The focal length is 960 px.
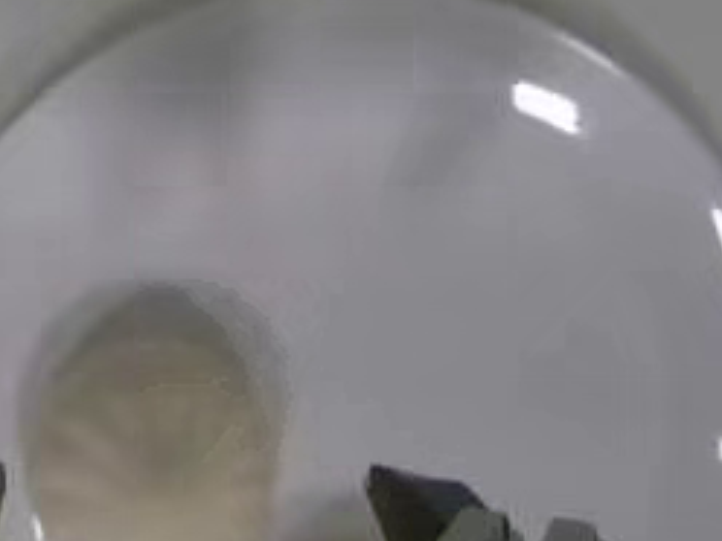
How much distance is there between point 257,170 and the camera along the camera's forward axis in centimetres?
31.6

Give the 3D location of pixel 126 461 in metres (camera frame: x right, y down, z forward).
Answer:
(-0.077, 0.063, 0.305)

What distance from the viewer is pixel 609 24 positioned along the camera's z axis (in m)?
0.364

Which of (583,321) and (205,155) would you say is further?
(583,321)

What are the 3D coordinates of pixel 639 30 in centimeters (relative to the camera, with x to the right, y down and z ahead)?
(9.5, -8.6, 36.8)

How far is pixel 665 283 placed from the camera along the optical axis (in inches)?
14.31

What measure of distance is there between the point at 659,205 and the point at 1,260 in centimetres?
22.4

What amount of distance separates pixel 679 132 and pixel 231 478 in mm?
190

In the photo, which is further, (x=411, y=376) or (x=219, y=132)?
(x=411, y=376)

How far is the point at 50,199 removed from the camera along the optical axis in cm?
28.7

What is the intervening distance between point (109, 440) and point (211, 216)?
81 mm

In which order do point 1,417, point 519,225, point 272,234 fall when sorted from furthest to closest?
point 519,225
point 272,234
point 1,417

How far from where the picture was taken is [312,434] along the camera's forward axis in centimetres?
33.0

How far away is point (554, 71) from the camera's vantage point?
337 millimetres

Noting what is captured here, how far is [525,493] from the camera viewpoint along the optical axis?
35.6 cm

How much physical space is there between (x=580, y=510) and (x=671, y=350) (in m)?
0.065

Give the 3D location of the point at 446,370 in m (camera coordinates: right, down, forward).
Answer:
(0.028, 0.035, 0.345)

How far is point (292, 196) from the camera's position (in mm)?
322

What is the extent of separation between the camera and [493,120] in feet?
1.111

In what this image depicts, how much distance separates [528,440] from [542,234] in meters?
0.073

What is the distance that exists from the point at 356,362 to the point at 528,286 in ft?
0.218

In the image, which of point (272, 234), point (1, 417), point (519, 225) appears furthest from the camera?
point (519, 225)

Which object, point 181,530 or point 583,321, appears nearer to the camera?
point 181,530
